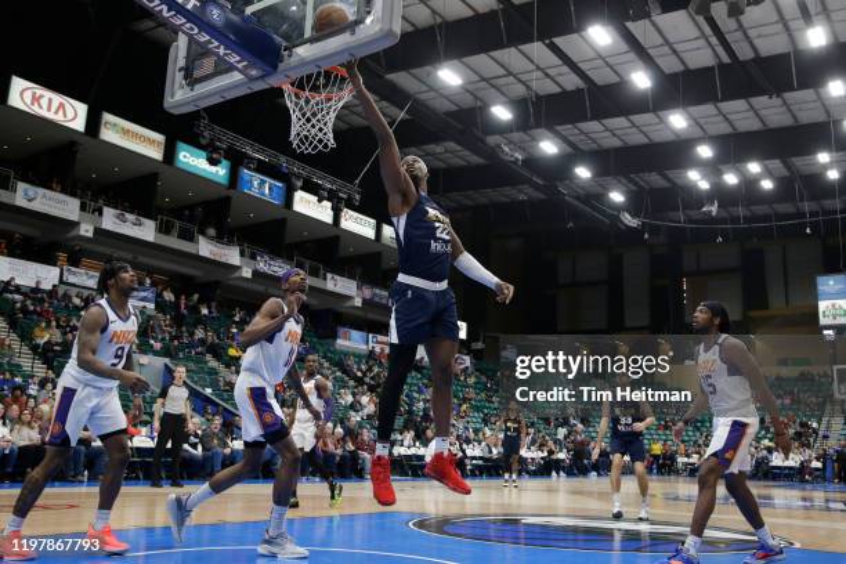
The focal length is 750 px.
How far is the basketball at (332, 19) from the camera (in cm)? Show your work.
Endpoints: (314, 18), (349, 18)
True size ≈ 28.6 cm
Size in pixels = 349 - 314 = 35 px
Distance from the camera = focal length * true size / size in pixels = 750 * 28.6 / 35 = 612.9 cm
